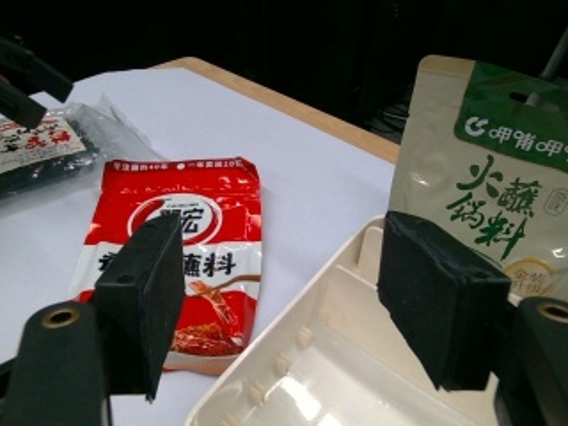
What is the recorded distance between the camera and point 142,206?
0.35 meters

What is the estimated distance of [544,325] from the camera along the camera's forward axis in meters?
0.06

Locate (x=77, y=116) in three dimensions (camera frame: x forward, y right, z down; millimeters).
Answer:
(466, -262, -123)

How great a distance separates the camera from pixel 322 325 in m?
0.28

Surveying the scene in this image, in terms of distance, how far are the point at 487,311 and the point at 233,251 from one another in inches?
10.53

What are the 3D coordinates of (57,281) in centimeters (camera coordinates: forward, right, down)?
(29.7, -18.4, 5.5)

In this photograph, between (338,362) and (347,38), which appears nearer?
(338,362)

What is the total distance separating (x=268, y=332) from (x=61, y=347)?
17.4 cm

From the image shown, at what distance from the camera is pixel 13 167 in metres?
0.37

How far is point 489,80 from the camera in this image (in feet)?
0.74

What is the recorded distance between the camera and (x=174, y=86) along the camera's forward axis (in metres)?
0.59

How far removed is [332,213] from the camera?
1.265 ft

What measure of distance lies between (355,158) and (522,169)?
0.779 ft

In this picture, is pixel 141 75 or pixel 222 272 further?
pixel 141 75

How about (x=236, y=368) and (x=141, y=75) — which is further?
(x=141, y=75)

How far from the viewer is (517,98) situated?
22.7 centimetres

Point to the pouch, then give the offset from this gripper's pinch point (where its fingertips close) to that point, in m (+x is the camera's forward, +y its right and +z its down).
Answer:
(513, 169), offset (0.126, 0.136, -0.032)

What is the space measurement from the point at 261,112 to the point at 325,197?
197mm
